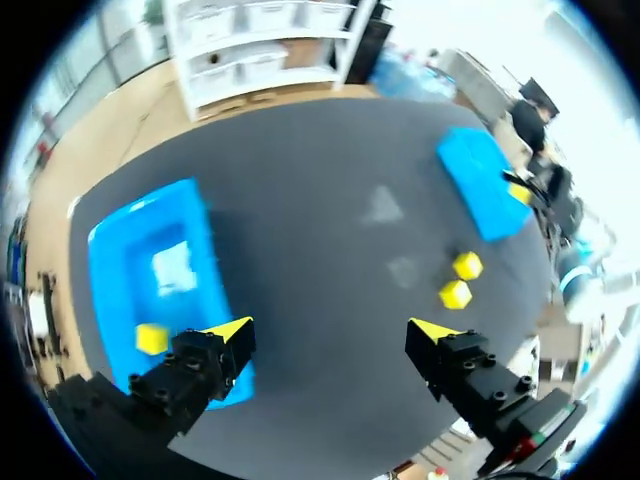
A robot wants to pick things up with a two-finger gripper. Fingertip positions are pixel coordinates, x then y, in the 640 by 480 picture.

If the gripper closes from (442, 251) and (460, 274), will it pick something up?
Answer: No

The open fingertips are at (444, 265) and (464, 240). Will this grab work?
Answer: No

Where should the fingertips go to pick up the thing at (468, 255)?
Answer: [[451, 276], [470, 250]]

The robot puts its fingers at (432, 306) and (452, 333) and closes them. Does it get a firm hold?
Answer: No

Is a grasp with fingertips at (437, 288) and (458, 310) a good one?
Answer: Yes

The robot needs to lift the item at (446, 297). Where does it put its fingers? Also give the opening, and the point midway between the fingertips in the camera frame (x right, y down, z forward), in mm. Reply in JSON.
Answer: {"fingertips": [[449, 276], [452, 312]], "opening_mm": 57, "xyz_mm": [191, 78, 284]}

